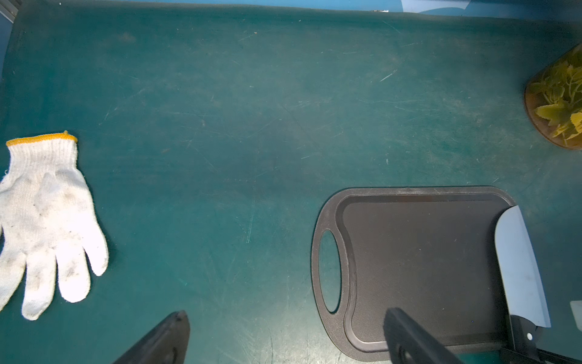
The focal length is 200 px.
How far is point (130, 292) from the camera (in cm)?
24.4
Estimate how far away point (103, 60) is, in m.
0.300
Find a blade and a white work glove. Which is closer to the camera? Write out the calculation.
Blade: pixel (518, 264), depth ≈ 28.4 cm
White work glove: pixel (51, 229), depth ≈ 24.4 cm
Comparison: 24.4 < 28.4
Answer: white work glove
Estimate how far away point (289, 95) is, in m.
0.310
